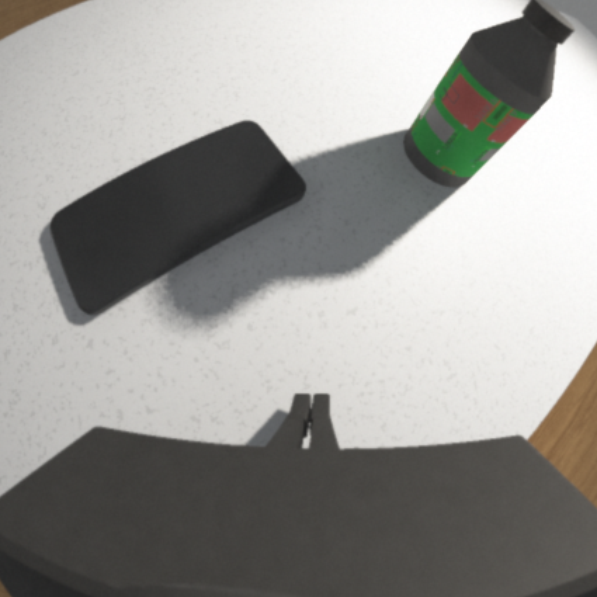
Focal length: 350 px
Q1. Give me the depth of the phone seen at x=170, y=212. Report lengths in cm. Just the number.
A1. 18.5

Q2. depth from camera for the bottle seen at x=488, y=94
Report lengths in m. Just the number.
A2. 0.155

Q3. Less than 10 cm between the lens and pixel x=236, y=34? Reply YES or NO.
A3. NO

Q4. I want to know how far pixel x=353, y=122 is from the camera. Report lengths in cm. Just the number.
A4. 24.0

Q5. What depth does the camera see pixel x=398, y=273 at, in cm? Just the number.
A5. 20.8

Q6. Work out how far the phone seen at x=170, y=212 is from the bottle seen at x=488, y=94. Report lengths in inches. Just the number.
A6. 7.6

